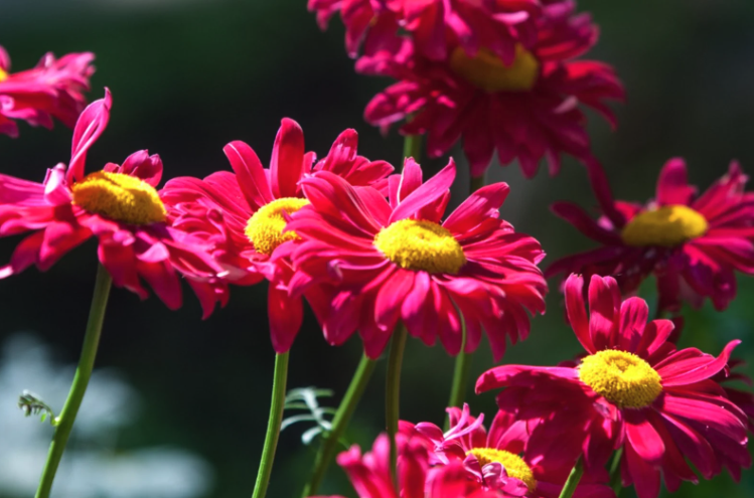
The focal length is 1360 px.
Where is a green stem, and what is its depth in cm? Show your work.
Position in the image: (395, 390)
Endpoints: (393, 477), (399, 324)
Apparent size = √((399 - 393)² + (477 - 324)²) = 153 px
Real size ≈ 3.4 cm
Depth = focal length · real size / apparent size = 1360 · 3.4 / 153 = 30.2 cm
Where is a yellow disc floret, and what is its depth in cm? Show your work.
Position in the image: (119, 198)
Endpoints: (72, 186), (164, 209)
Apparent size = √((164 - 72)² + (209 - 186)²) = 95 px
Real size ≈ 2.2 cm
Depth = focal length · real size / apparent size = 1360 · 2.2 / 95 = 31.5 cm
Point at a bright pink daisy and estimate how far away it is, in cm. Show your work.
Position in the image: (416, 262)
Endpoints: (289, 227), (545, 292)
Apparent size = √((545 - 289)² + (292 - 227)²) = 264 px
Real size ≈ 6.1 cm
Depth = focal length · real size / apparent size = 1360 · 6.1 / 264 = 31.4 cm
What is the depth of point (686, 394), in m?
0.326
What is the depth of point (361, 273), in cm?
30.7
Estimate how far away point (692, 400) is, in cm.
32.1
